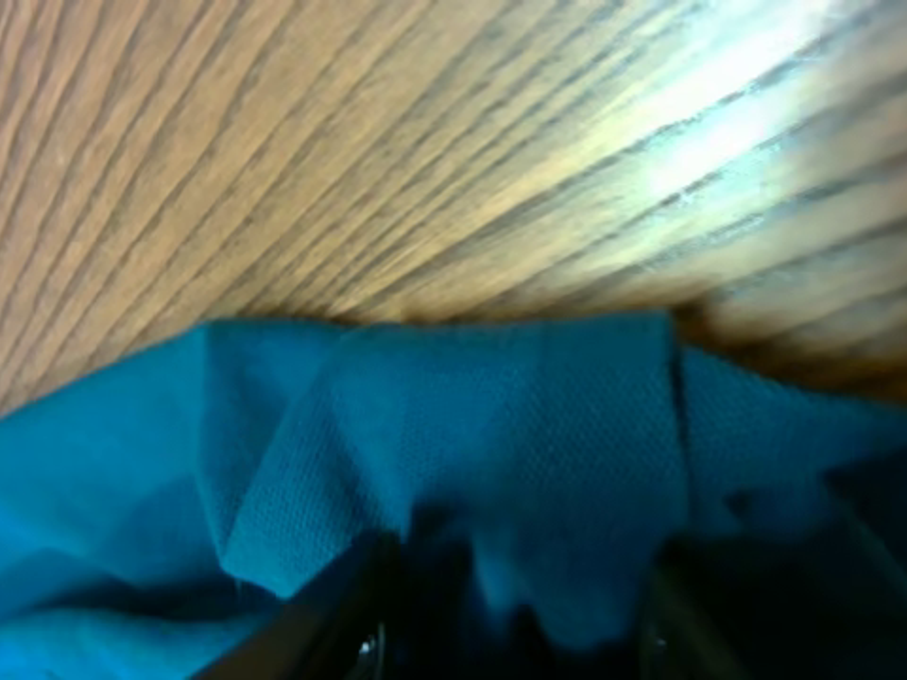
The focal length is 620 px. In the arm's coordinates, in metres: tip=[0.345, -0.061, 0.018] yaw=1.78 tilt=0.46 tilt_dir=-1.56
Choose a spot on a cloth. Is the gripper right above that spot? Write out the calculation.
Cloth: pixel (150, 503)
Where the gripper would land: (511, 562)
Offset right in the picture ~ -0.125 m
Offset up in the picture ~ -0.040 m (measured in the arm's xy plane; from this camera angle, the point appears above the landing spot)
Picture right, in the arm's axes = (cos(yaw), sin(yaw)) = (cos(1.78), sin(1.78)) = (-0.208, 0.978)
Picture up, in the arm's axes = (-sin(yaw), cos(yaw)) = (-0.978, -0.208)
Move = offset right * picture right + offset up * picture up = -0.125 * (-0.208, 0.978) + (-0.040) * (-0.978, -0.208) = (0.065, -0.114) m
New position = tip + move = (0.345, -0.061) + (0.065, -0.114) = (0.410, -0.175) m
Distance to move = sqrt(0.065**2 + (-0.114)**2) = 0.131 m
Lined up (within 0.02 m)? 0.131 >= 0.02, so no
